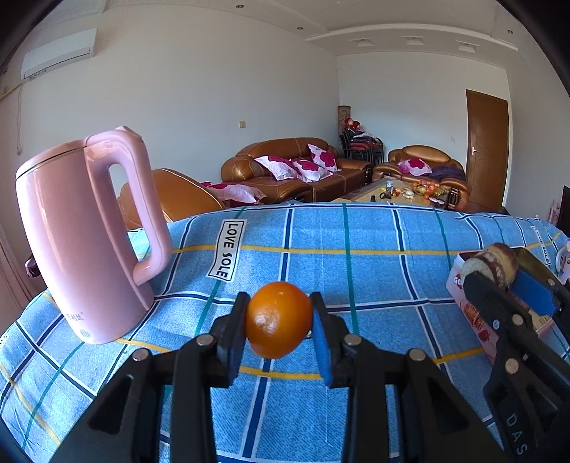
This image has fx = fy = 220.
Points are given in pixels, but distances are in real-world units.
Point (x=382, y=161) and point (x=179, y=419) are 4.301 m apart.
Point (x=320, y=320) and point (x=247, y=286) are 0.168 m apart.
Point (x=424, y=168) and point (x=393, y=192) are 1.683 m apart.
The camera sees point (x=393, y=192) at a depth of 1.593 m.
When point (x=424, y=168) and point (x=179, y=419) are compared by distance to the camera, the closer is point (x=179, y=419).
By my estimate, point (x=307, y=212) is 0.304 m from the camera.
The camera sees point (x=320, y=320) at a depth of 0.089 m.
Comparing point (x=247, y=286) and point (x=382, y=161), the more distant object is point (x=382, y=161).
